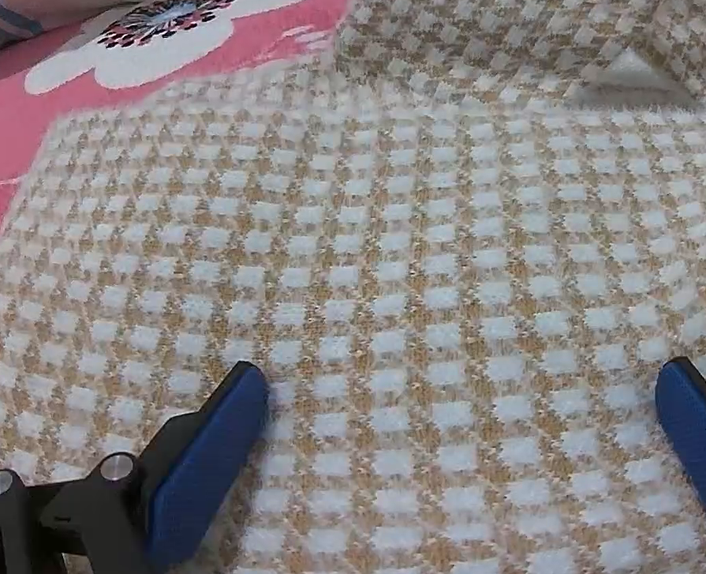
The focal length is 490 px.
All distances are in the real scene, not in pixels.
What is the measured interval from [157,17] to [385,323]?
35.2 cm

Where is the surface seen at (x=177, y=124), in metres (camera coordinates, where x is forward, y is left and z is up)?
(0.166, 0.068, 0.057)

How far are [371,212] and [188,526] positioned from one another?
0.333ft

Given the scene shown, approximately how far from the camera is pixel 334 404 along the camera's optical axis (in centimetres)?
11.2

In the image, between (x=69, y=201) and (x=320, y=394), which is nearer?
(x=320, y=394)

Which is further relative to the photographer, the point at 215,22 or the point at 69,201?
the point at 215,22

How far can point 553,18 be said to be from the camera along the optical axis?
0.531 feet

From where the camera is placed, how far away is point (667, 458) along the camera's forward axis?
3.41 inches

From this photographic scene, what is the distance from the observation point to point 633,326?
0.107 m

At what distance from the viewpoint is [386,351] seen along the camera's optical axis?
0.117 m

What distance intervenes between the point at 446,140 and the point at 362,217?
1.73 inches

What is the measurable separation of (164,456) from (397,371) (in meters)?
0.057

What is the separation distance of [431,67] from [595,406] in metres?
0.151

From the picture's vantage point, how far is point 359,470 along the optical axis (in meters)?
0.101

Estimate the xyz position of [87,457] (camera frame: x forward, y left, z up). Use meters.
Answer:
(0.108, 0.072, -0.045)

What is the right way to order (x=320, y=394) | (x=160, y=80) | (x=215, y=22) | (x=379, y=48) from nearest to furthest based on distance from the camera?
1. (x=320, y=394)
2. (x=379, y=48)
3. (x=160, y=80)
4. (x=215, y=22)

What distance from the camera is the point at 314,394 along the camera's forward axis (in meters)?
0.114

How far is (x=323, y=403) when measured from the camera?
112 mm

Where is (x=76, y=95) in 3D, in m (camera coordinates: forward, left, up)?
(0.266, 0.190, 0.115)

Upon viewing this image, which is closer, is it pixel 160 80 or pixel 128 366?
pixel 128 366

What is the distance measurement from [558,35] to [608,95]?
3.3cm

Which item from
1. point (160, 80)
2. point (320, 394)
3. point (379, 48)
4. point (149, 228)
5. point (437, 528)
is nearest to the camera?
point (437, 528)

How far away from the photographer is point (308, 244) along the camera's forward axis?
142mm
